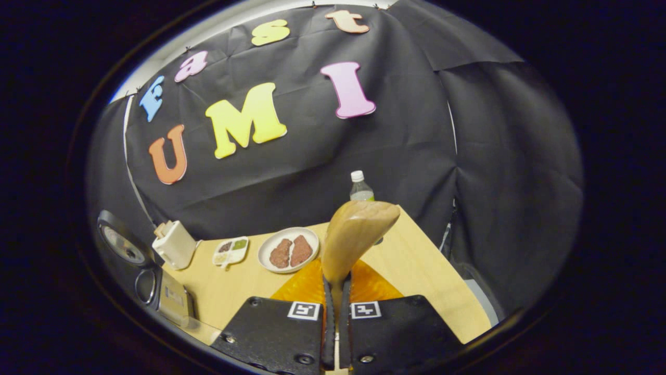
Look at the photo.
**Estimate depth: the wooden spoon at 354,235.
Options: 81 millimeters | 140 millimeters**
81 millimeters

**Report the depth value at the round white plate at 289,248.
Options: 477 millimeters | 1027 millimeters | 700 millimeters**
477 millimeters

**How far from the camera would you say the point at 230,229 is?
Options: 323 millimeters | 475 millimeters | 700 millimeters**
700 millimeters

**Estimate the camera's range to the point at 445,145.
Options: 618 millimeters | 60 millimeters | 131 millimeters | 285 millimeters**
618 millimeters

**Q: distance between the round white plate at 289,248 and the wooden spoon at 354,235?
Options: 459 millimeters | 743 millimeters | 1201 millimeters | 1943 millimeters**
459 millimeters

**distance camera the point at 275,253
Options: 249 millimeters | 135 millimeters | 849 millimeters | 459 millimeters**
459 millimeters

